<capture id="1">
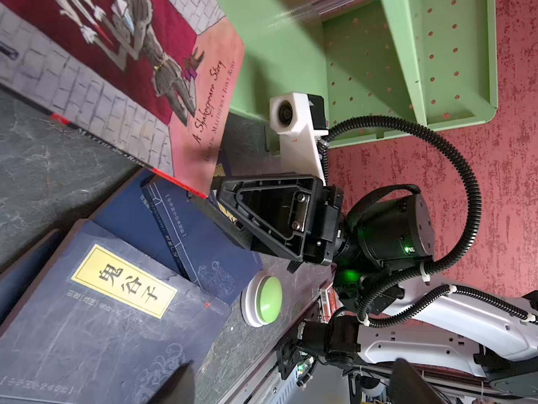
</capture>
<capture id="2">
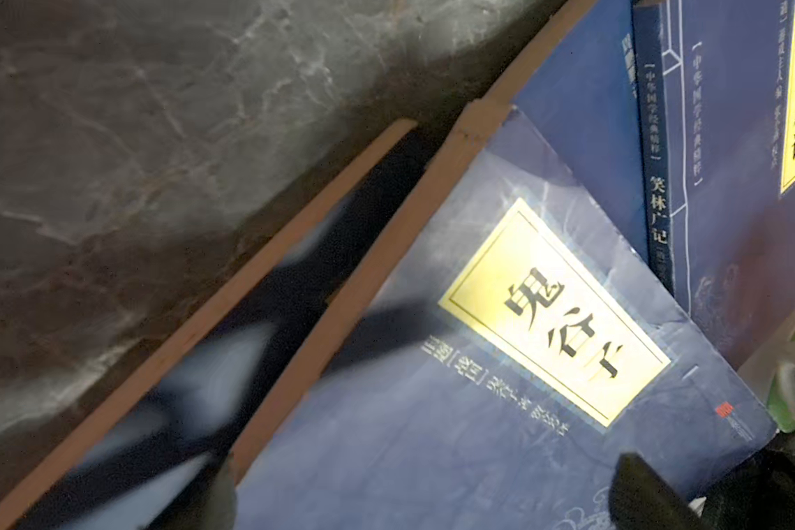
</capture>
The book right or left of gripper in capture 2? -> Right
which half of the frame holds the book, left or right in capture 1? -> Left
